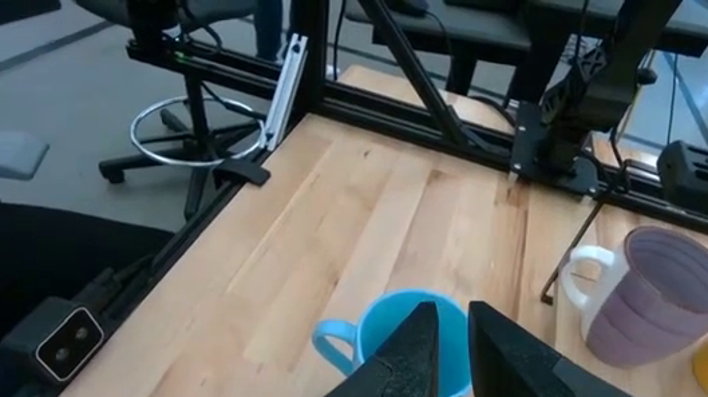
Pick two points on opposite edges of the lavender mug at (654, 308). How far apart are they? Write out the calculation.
Physical span: about 9.7 cm
Edge pixels: (626, 237), (673, 353)
Span in the image = sqrt((673 - 626)^2 + (353 - 237)^2) = 125 px
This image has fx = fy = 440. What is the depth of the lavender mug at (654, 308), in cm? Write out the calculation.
Depth = focal length * physical span / span in the image = 440 * 9.7 / 125 = 34.1 cm
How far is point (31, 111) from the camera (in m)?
1.725
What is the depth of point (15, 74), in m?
1.876
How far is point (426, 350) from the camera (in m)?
0.077
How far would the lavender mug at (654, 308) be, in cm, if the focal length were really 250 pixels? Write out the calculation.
Depth = focal length * physical span / span in the image = 250 * 9.7 / 125 = 19.4 cm
